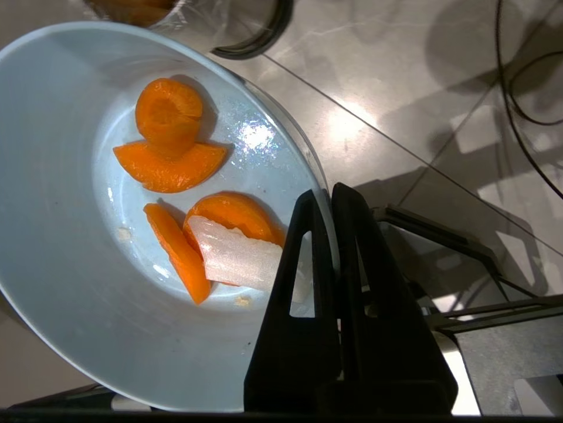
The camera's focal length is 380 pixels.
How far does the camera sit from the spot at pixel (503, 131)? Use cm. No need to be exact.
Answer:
It's 65 cm away.
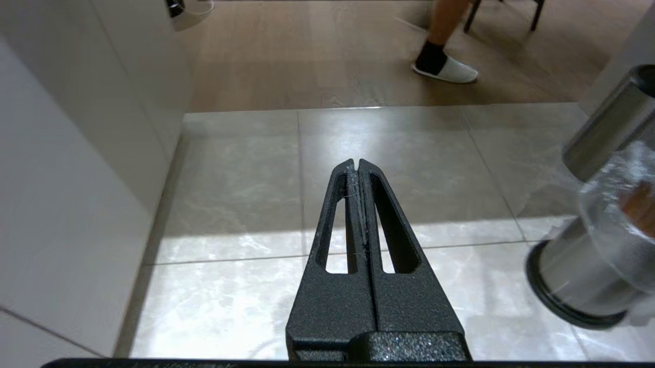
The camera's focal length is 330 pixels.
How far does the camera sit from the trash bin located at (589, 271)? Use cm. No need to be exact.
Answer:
It's 70 cm away.
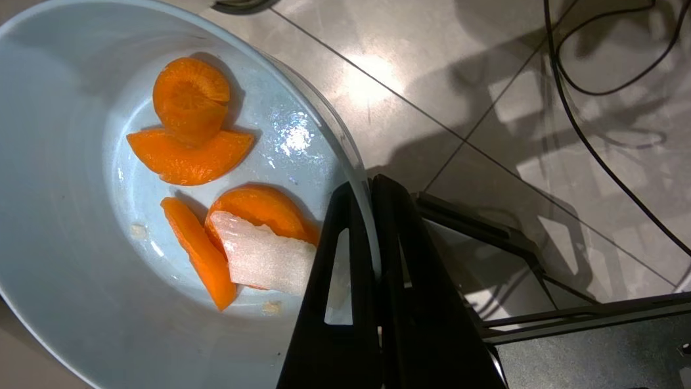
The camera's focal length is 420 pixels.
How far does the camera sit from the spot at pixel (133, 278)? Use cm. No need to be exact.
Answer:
It's 14 cm away.
